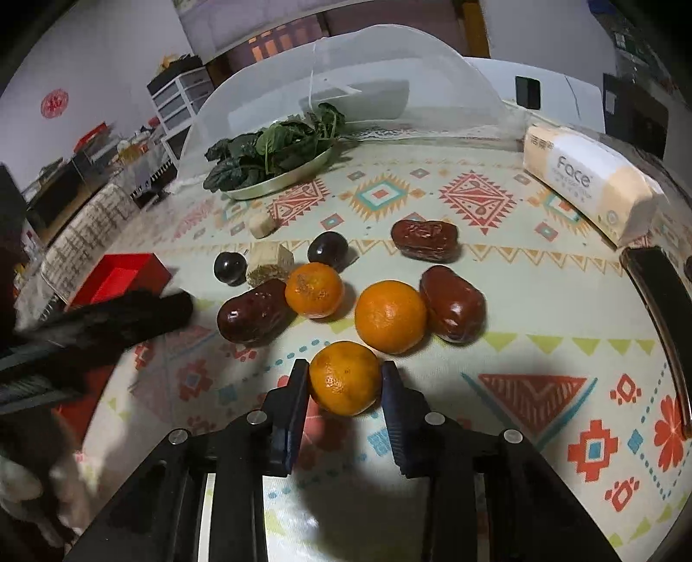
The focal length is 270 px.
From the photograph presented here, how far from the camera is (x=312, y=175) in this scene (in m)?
0.304

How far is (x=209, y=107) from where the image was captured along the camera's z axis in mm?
404

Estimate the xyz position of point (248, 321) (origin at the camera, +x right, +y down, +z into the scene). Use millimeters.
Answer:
(-53, 13, 145)

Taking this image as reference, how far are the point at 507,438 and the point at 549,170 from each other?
0.245 meters

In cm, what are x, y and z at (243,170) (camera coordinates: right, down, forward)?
(-12.2, -15.8, 28.6)

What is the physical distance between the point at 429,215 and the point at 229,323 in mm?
168

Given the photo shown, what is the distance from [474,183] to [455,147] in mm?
103

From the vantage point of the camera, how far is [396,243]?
0.548 ft

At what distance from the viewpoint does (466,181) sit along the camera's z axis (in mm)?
222

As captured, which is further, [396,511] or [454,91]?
[454,91]

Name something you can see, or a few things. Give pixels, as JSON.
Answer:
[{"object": "tissue pack", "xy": [588, 182]}, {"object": "mesh food cover", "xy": [346, 87]}, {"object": "dark tray", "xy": [662, 303]}]

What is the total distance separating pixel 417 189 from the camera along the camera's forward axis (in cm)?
22.9

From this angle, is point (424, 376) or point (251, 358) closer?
point (424, 376)

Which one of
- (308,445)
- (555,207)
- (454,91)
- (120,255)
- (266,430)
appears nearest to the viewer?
(266,430)

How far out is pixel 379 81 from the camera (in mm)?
301

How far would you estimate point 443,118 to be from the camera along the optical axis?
26.9 centimetres

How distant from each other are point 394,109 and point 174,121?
1.529 meters

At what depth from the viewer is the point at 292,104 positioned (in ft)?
1.302
